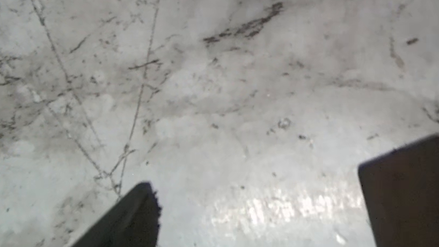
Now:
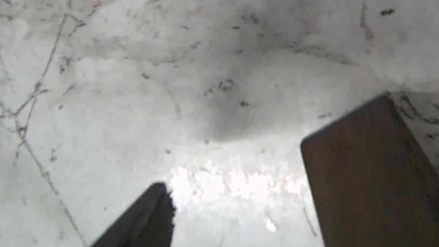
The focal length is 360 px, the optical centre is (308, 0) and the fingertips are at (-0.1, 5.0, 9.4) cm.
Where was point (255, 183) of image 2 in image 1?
[321, 204]
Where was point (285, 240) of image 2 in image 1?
out of view
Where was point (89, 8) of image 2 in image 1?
[161, 77]
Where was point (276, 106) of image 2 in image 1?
[329, 134]
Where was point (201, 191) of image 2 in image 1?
[275, 217]
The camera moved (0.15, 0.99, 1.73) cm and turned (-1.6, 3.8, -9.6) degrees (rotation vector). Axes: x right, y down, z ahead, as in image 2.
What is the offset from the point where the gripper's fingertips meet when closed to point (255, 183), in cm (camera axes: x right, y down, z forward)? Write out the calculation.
In image 1: (321, 204)
Lens distortion: small
Without the rotation = (321, 204) rotated by (1.6, -3.8, 9.6) degrees = (264, 189)
Shift in x = 264 - 255 = 9 px, too small to triangulate
Estimated depth ≈ 10.9 cm
Right of the camera ≈ -1.6 cm
Down from the camera ≈ 5.2 cm
Offset = (right, down, depth) - fingertips = (-1.6, 5.2, 10.9) - (-0.1, 5.0, 9.4) = (-1.5, 0.2, 1.5) cm
Would closing now pinch that exact spot? maybe
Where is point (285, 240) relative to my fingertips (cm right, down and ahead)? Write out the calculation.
In image 1: out of view, so can't triangulate
Estimated depth ≈ 11.2 cm
Right of the camera ≈ -0.7 cm
Down from the camera ≈ 7.0 cm
Offset = (right, down, depth) - fingertips = (-0.7, 7.0, 11.2) - (-0.1, 5.0, 9.4) = (-0.6, 2.0, 1.8) cm
Would closing now pinch that exact spot? no
